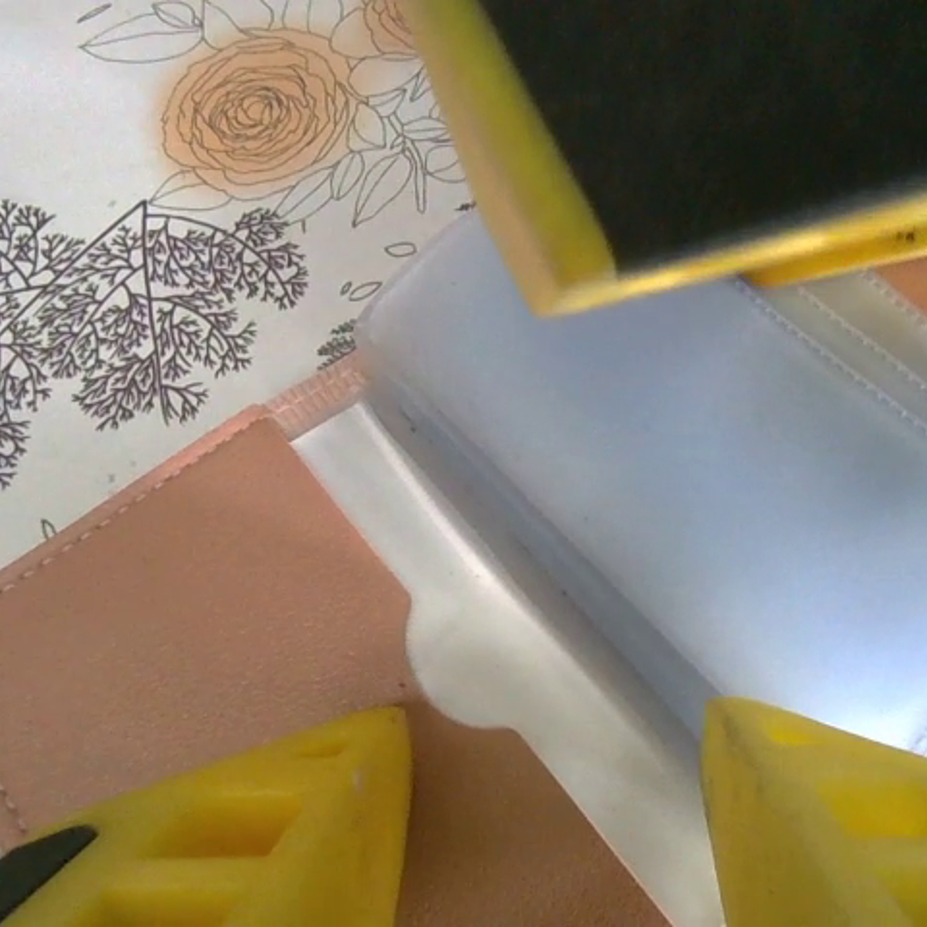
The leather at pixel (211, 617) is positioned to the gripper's left.
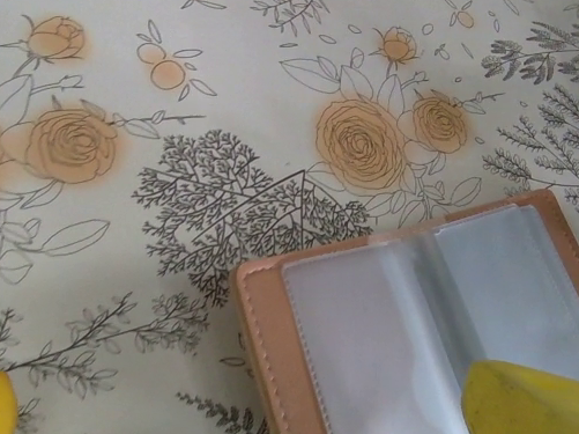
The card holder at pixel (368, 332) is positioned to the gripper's right.
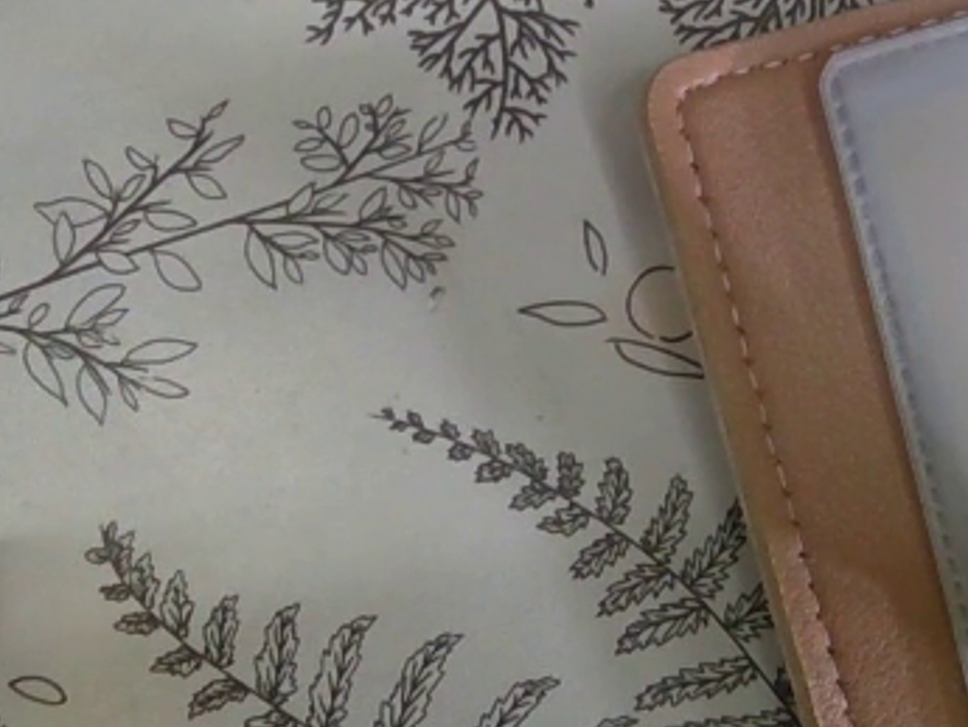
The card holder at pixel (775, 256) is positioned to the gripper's right.
